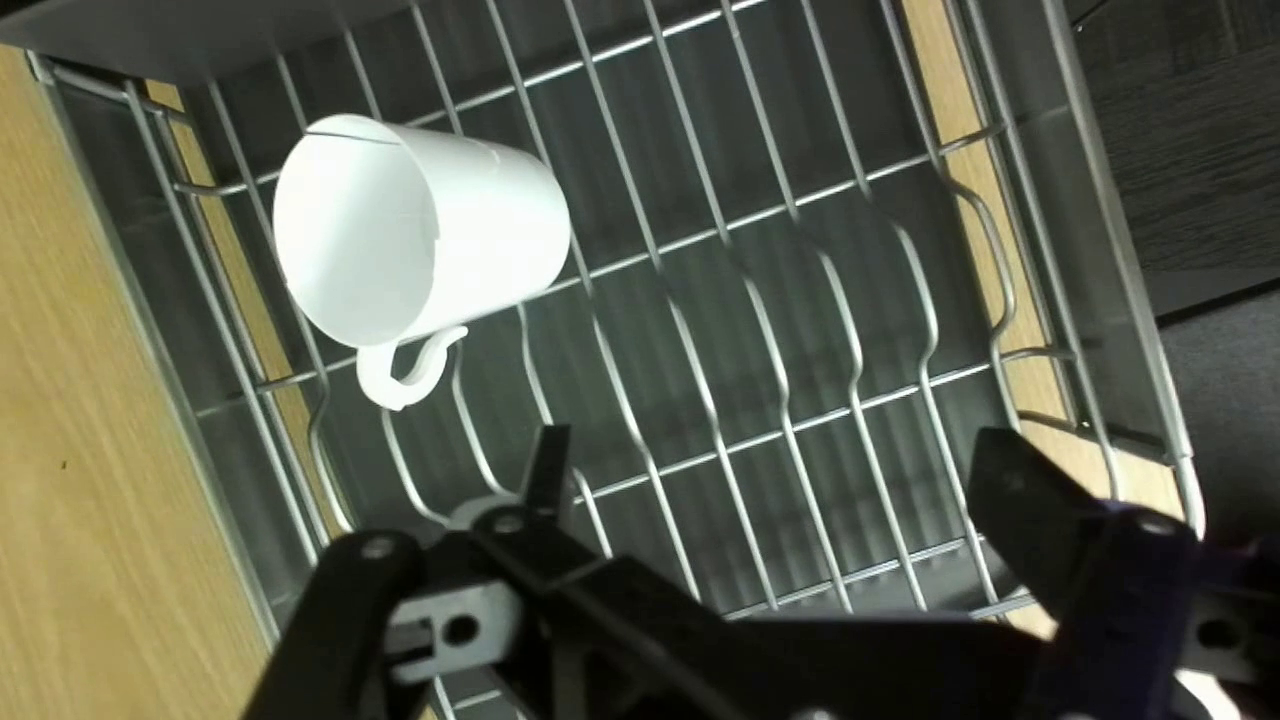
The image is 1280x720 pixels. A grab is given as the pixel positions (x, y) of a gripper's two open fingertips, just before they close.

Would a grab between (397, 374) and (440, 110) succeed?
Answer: Yes

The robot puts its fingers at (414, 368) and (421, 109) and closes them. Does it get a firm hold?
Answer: Yes

